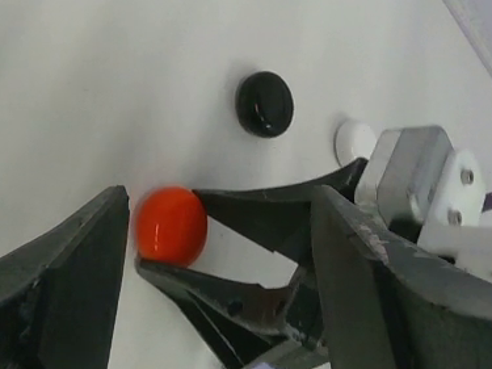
Quick check: width of the red disc?
a. 2 cm b. 4 cm
=> b
